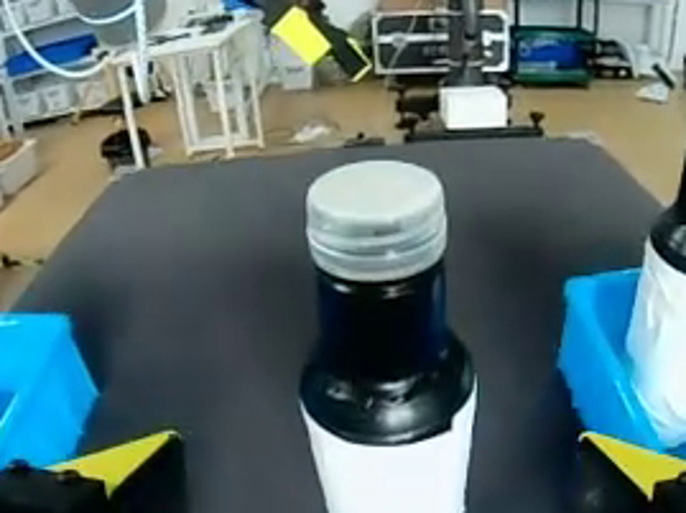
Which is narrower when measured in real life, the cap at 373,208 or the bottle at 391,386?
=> cap
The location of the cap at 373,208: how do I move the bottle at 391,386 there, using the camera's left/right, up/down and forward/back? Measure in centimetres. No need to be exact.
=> 0 to the left / 5 up / 2 back
